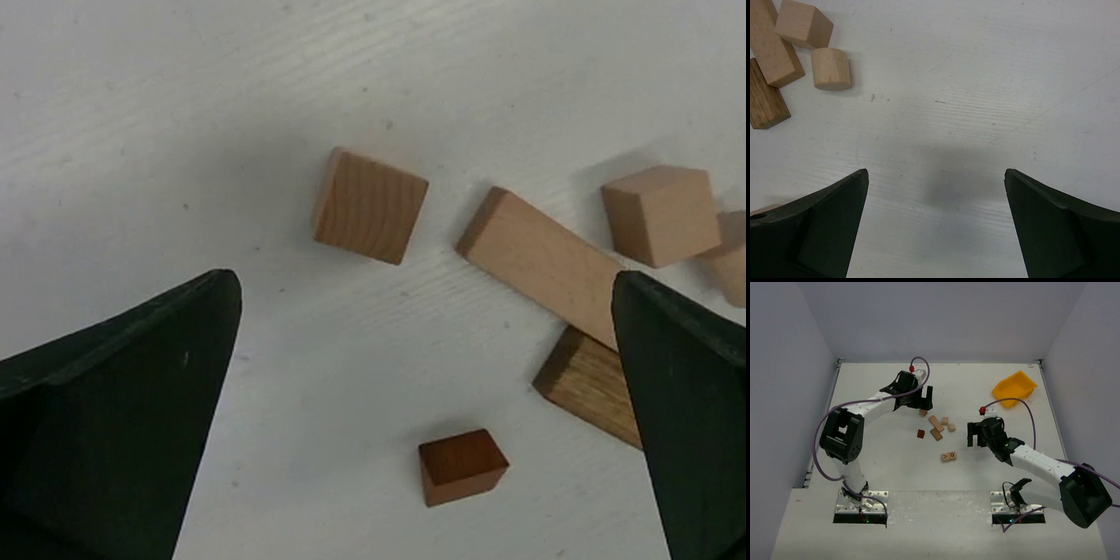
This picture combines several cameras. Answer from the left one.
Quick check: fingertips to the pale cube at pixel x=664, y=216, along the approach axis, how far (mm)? Approx. 64 mm.
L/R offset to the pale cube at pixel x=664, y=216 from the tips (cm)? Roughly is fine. Right by 8 cm.
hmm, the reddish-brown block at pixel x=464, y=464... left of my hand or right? Right.
